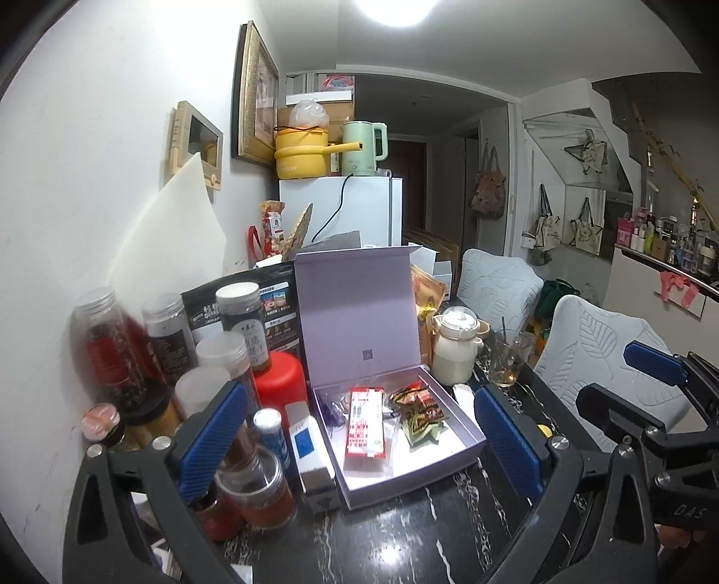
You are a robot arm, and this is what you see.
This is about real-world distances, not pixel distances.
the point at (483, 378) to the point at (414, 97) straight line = 236.8 cm.
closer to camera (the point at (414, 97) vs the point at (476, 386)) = The point at (476, 386).
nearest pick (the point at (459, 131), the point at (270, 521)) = The point at (270, 521).
